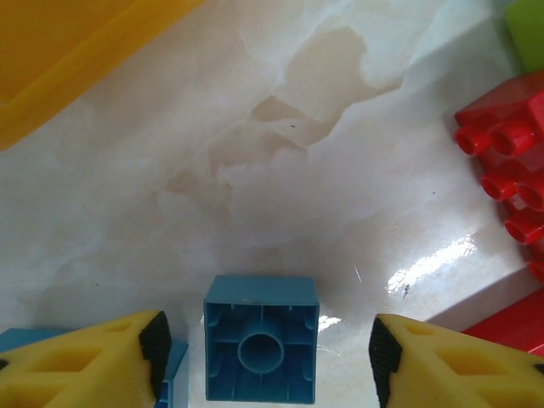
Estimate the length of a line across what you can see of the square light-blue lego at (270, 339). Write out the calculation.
Actual size ≈ 3.2 cm
Edges: (204, 337), (317, 341)
Apparent size = √((317 - 204)² + (341 - 337)²) = 113 px
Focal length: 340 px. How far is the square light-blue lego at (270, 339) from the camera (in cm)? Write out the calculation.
Depth = focal length × actual size / apparent size = 340 × 3.2 / 113 = 9.6 cm
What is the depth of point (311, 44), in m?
0.101
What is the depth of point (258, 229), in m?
0.112
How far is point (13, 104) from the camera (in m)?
0.075
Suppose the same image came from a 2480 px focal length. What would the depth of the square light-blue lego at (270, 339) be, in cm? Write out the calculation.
Depth = focal length × actual size / apparent size = 2480 × 3.2 / 113 = 70.2 cm
